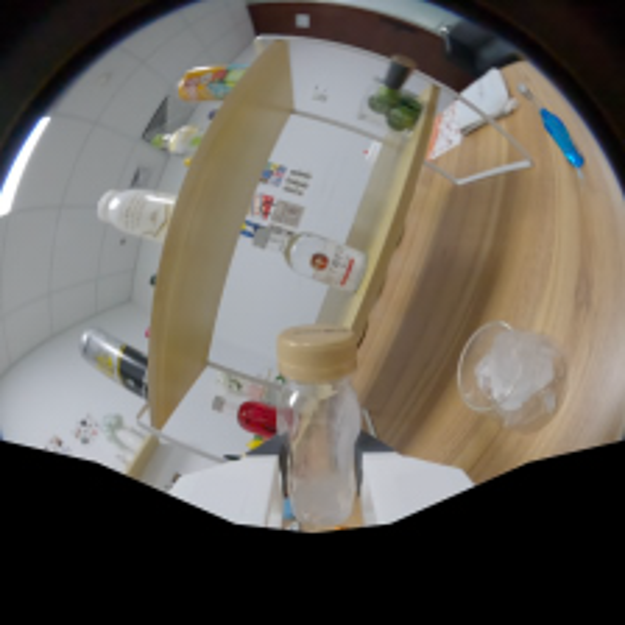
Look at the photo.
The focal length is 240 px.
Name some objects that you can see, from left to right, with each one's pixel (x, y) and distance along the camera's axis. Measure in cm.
- black and silver can: [124, 364], 22.1 cm
- white plastic bottle: [140, 213], 17.8 cm
- white plastic bottle: [185, 140], 16.8 cm
- white bottle with red label: [330, 263], 19.4 cm

